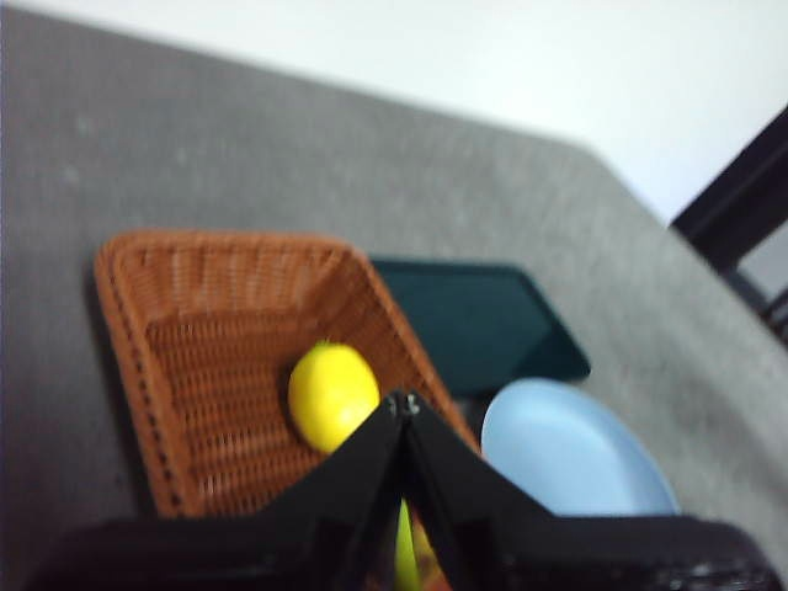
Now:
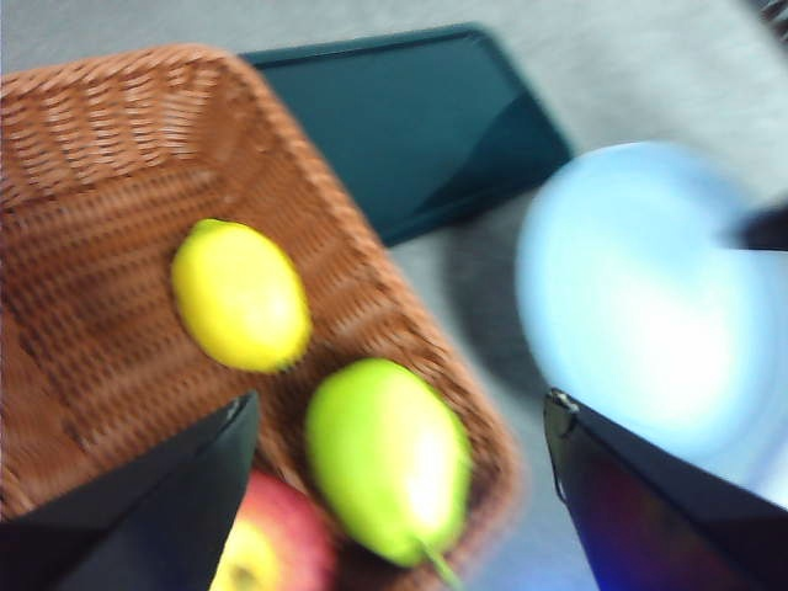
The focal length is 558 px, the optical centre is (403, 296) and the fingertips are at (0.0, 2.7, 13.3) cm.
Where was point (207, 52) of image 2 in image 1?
[339, 246]
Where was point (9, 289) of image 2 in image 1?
[173, 368]
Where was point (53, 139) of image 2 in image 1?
[227, 280]
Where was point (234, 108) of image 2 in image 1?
[348, 282]
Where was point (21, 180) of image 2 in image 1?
[198, 300]
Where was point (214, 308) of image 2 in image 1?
[324, 397]
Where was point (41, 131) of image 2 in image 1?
[222, 273]
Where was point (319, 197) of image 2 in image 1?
[401, 345]
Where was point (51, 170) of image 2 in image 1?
[218, 299]
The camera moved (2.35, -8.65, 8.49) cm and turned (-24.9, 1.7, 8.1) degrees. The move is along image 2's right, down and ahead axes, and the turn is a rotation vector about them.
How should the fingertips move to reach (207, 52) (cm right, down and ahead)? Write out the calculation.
In image 1: (339, 246)
Lens distortion: small
Without the rotation = (339, 246) rotated by (24.9, -1.7, -8.1) degrees = (285, -13)
Shift in x = 285 - 207 = 78 px
Pixels from centre = 285 - 403 = -118 px
Depth = (focal length * move right - pixels from centre * move ahead) / shift = (558 * 2.35 - (-118) * 8.49) / 78 = (1311.3 - (-1001.82)) / 78 = 2313.12 / 78 = 29.7 cm
Right of the camera = (x - centre x) * depth / focal length = (207 - 403) * 29.7 / 558 = -10.4 cm
Down from the camera = (y - centre y) * depth / focal length = (52 - 296) * 29.7 / 558 = -13.0 cm
Offset = (right, down, depth) - fingertips = (-10.4, -13.0, 29.7) - (0.0, 2.7, 13.3) = (-10.4, -15.7, 16.4) cm
Between the fingers? no
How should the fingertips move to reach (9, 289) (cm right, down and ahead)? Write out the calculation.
In image 1: (173, 368)
Lens distortion: small
Without the rotation = (173, 368) rotated by (24.9, -1.7, -8.1) degrees = (142, 155)
Shift in y = 155 - 289 = -134 px
Pixels from centre = 155 - 296 = -141 px
Depth = (focal length * move down - pixels from centre * move ahead) / shift = (558 * (-8.65) - (-141) * 8.49) / (-134) = (-4826.7 - (-1197.09)) / (-134) = -3629.61 / (-134) = 27.1 cm
Right of the camera = (x - centre x) * depth / focal length = (9 - 403) * 27.1 / 558 = -19.1 cm
Down from the camera = (y - centre y) * depth / focal length = (289 - 296) * 27.1 / 558 = -0.3 cm
Offset = (right, down, depth) - fingertips = (-19.1, -0.3, 27.1) - (0.0, 2.7, 13.3) = (-19.1, -3.0, 13.8) cm
Between the fingers? no
